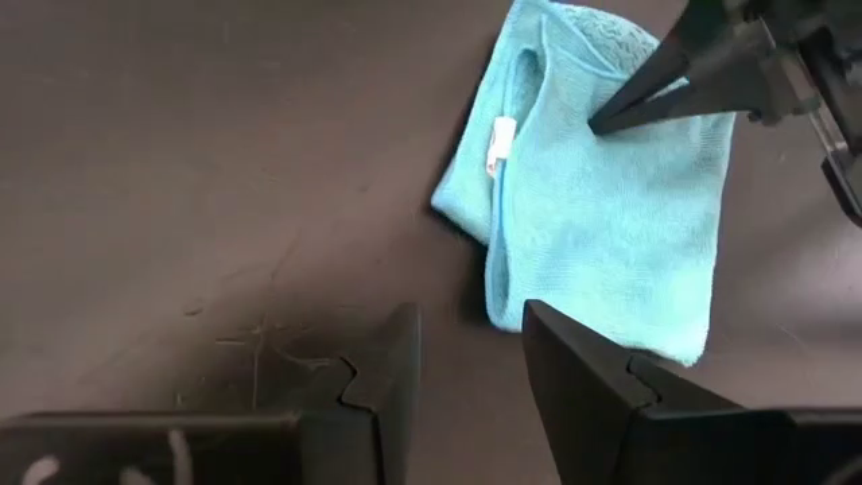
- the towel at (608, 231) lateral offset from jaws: 3.0 in right.
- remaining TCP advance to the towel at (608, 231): 4.3 in.
